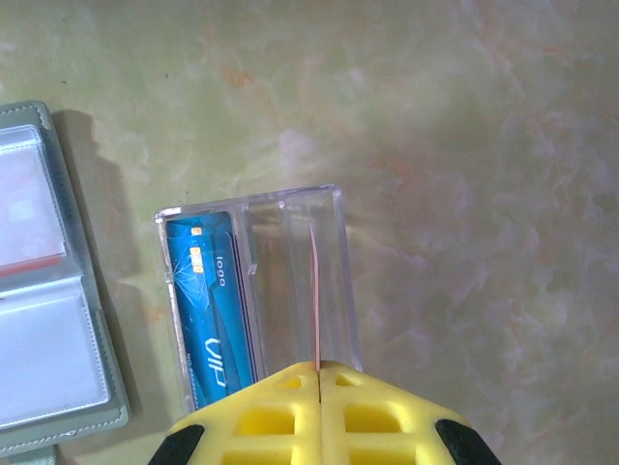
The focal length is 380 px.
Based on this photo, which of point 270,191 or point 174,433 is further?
point 270,191

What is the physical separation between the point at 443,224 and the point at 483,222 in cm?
2.1

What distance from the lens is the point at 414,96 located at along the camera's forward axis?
18.9 centimetres

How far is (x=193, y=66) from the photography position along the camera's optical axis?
181mm

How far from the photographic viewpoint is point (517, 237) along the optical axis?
0.197 metres

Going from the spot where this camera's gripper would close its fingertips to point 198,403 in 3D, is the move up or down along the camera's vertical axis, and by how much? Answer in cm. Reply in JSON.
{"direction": "down", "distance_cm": 4.2}

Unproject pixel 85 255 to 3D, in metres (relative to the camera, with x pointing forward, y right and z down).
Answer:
(0.179, -0.109, 0.011)

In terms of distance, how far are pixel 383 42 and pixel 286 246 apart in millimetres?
113

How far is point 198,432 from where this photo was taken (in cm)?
6.1

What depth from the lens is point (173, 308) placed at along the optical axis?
0.185 m

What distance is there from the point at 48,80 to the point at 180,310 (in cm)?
12.5

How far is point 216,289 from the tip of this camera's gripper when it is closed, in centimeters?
7.1

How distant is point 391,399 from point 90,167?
0.175 m

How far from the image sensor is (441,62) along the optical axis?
189mm

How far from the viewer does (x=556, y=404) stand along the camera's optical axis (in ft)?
0.667

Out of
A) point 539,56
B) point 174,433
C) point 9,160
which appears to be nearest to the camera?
point 174,433

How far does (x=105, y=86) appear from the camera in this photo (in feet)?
0.585

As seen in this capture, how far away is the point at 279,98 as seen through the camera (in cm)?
18.4

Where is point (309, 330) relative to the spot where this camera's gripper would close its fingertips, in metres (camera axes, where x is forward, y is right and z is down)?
(0.098, -0.003, 0.013)

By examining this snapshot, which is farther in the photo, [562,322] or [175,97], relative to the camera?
[562,322]

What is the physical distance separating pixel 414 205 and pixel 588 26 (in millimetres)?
130

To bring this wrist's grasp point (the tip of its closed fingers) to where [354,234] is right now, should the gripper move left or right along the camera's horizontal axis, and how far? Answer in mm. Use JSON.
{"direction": "right", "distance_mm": 20}

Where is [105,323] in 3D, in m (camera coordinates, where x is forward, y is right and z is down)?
(0.182, -0.100, 0.044)

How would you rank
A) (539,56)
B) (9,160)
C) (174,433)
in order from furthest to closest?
(539,56) > (9,160) > (174,433)

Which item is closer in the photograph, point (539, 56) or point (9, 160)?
point (9, 160)

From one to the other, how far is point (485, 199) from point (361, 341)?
98 mm

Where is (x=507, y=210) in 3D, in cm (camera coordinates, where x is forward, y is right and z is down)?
(19.6, 10.2, -1.2)
